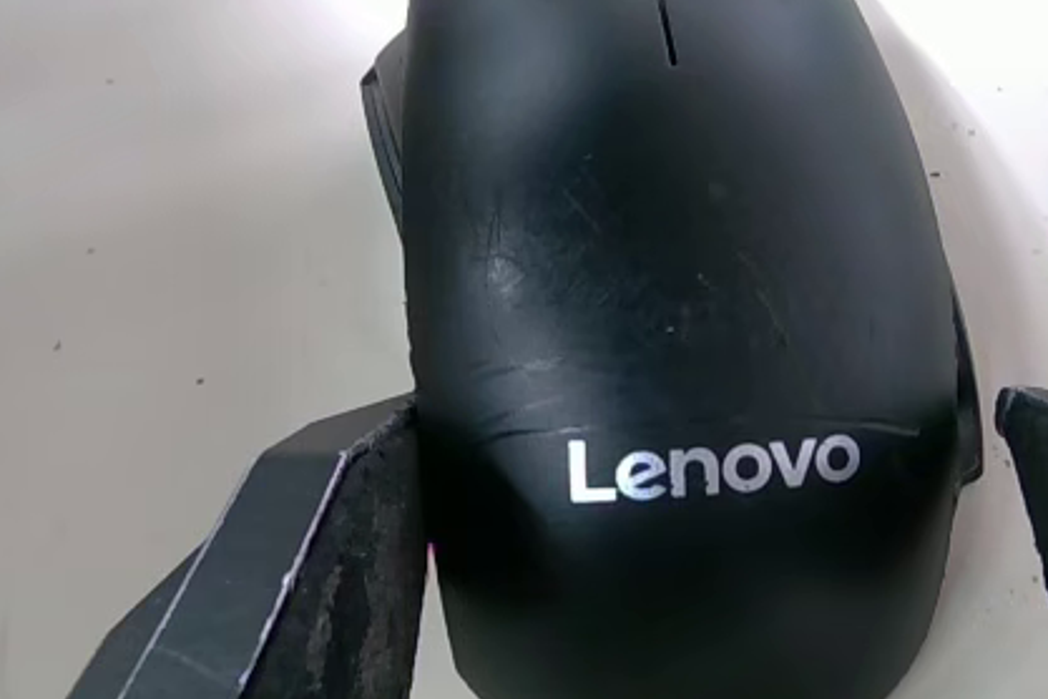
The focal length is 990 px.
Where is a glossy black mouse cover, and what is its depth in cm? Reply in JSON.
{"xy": [692, 353], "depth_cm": 9.4}
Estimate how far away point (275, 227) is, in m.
0.143
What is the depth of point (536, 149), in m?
0.107
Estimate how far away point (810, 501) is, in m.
0.092
